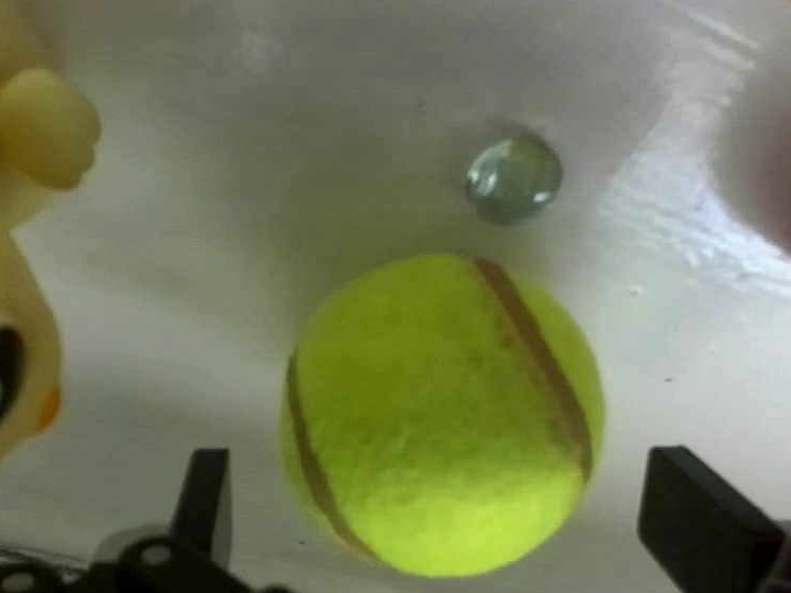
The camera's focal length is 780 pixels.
Would you mind estimating how wide the tennis ball located at column 443, row 410 is? Round it.
2 in
